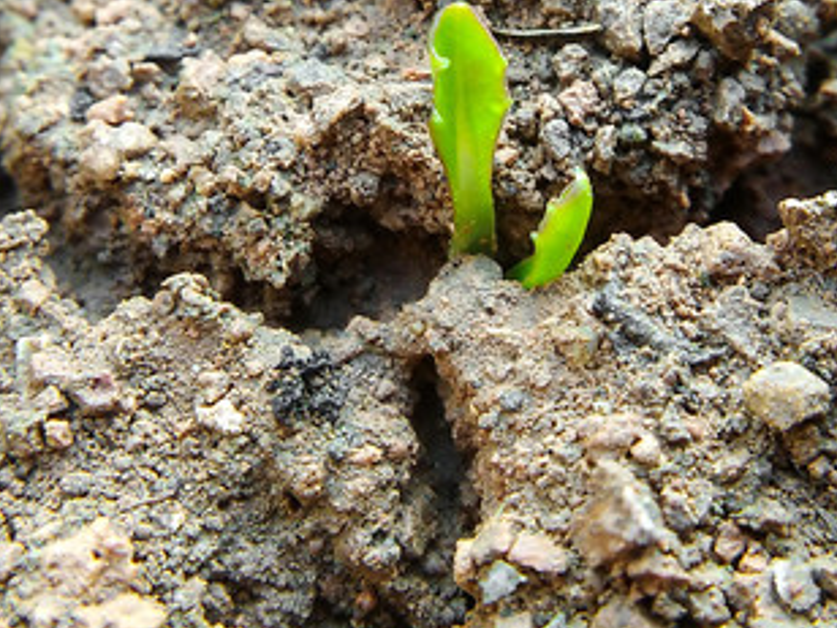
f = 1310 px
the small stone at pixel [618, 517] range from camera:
11 centimetres
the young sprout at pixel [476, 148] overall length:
3 centimetres
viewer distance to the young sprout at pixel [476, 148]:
13 centimetres
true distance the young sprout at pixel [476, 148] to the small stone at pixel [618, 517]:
4 centimetres
